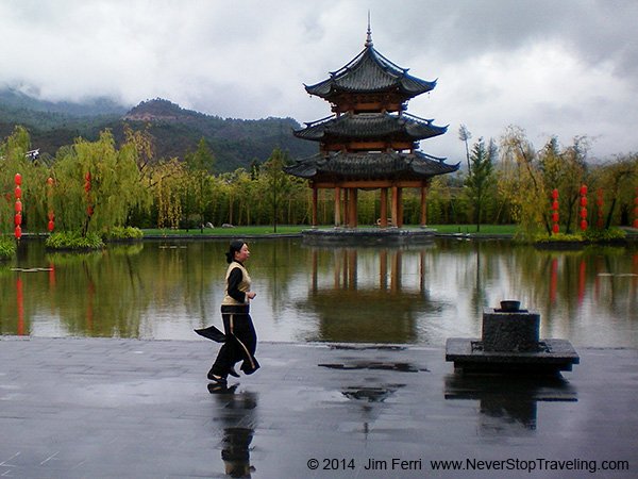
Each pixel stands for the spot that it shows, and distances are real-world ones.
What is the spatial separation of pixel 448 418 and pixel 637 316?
705 cm

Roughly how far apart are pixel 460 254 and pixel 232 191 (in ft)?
100

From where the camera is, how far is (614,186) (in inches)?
1302

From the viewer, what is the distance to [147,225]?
5166cm

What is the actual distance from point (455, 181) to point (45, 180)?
46.3m

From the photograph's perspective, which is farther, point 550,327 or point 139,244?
point 139,244

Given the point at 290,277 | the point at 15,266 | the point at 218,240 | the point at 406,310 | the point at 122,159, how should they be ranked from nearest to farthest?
the point at 406,310
the point at 290,277
the point at 15,266
the point at 122,159
the point at 218,240

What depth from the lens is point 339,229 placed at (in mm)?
36375

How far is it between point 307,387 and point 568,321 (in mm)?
5810

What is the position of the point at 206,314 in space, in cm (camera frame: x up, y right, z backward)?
(-120, -179, -1180)

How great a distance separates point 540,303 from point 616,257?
1298 cm

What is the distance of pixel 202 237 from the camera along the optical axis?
40344 millimetres

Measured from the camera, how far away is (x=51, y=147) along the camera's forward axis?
240 ft

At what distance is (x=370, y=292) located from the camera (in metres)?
15.0

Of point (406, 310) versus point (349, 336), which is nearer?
point (349, 336)

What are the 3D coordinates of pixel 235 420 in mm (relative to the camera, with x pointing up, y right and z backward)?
(-1327, -611, -5398)

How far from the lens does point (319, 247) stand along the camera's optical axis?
106ft

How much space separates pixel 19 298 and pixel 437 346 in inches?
358

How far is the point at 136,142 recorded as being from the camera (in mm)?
42625

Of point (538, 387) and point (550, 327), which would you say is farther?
point (550, 327)

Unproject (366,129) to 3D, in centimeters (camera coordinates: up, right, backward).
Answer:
(565, 243, -3788)

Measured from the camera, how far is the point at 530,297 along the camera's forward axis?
45.1ft

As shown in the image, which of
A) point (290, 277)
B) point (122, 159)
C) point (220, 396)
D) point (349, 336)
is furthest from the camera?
point (122, 159)
